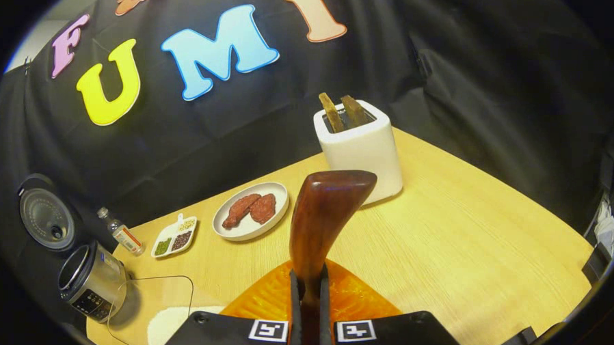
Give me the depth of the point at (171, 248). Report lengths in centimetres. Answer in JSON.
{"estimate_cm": 43.5}
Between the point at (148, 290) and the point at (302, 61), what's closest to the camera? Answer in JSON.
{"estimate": "point at (148, 290)"}
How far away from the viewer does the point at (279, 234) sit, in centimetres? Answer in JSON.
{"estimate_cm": 37.4}
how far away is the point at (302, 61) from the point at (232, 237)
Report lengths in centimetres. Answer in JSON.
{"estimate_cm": 68.0}
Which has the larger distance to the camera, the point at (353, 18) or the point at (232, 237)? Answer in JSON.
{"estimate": "point at (353, 18)"}
